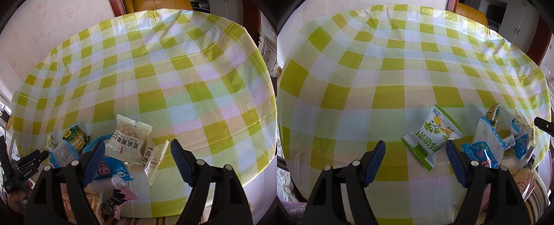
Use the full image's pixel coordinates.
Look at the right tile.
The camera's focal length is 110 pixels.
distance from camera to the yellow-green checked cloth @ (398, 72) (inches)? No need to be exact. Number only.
9

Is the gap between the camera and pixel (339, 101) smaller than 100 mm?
no

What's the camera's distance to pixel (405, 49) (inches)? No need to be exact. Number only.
11

